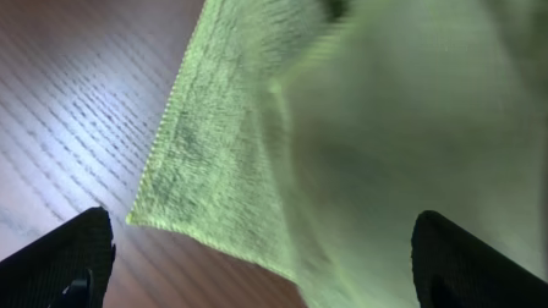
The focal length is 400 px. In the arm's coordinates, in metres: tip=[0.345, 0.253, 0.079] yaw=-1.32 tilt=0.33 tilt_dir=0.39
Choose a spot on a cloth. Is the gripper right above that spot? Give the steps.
Cloth: pixel (390, 98)
Spot straight below the gripper: (267, 153)
Offset right in the image ≈ 0.049 m
Offset up in the image ≈ 0.028 m
Image right, in the arm's axes = (cos(yaw), sin(yaw)) = (cos(-1.32), sin(-1.32)) = (0.248, -0.969)
Image up, in the arm's axes = (-sin(yaw), cos(yaw)) = (0.969, 0.248)
Move = offset right × image right + offset up × image up = 0.049 × (0.248, -0.969) + 0.028 × (0.969, 0.248) = (0.039, -0.041) m
New position = tip + move = (0.345, 0.253) + (0.039, -0.041) = (0.384, 0.212) m
Distance to move = √(0.039² + (-0.041)²) = 0.057 m
Lined up (within 0.02 m)? 0.057 ≥ 0.02, so no
